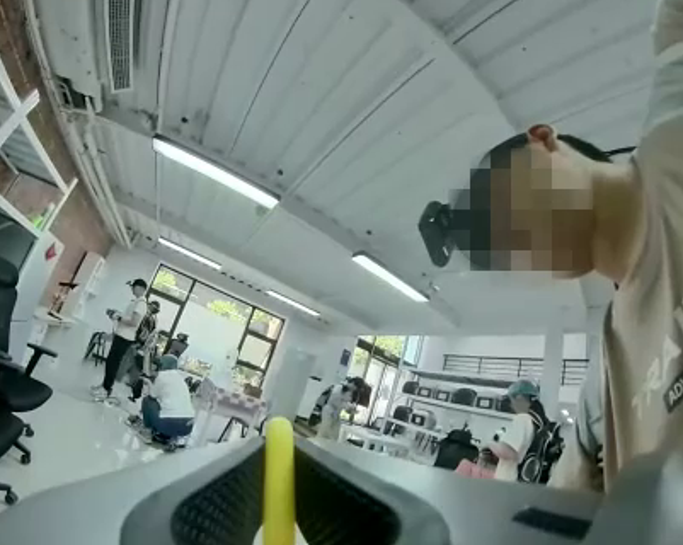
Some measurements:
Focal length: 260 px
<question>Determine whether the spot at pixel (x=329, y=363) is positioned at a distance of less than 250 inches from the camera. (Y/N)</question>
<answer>Y.</answer>
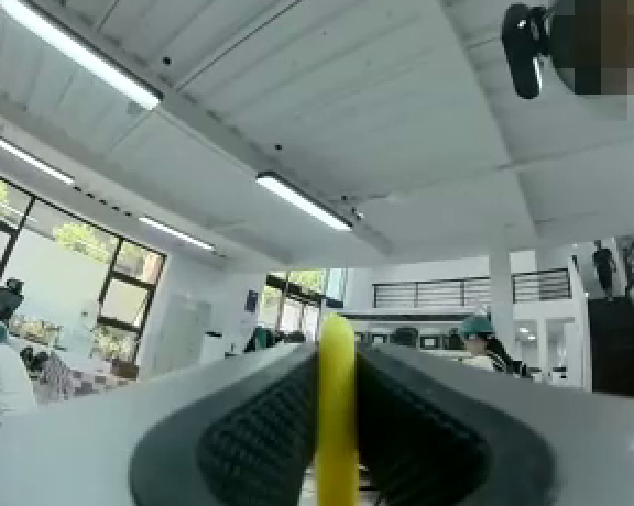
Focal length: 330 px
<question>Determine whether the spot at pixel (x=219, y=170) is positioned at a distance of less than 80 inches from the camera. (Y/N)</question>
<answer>N.</answer>
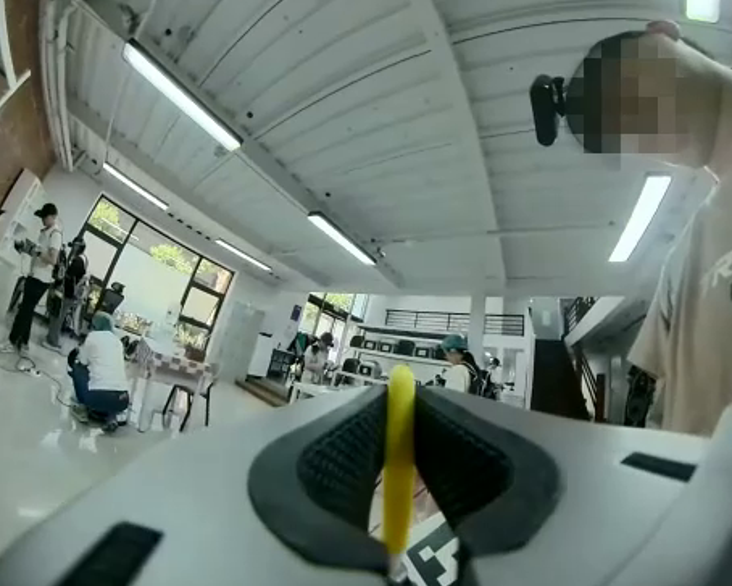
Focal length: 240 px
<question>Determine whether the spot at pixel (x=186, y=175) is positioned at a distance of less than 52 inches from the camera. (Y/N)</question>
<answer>N.</answer>
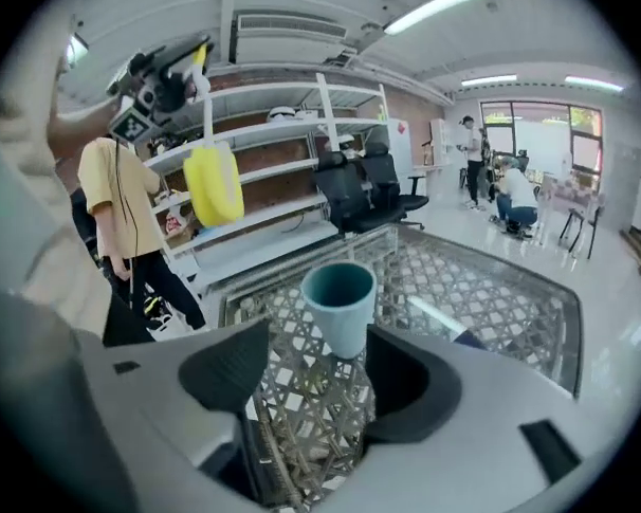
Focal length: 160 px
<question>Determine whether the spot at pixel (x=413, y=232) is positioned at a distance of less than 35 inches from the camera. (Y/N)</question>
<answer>Y.</answer>
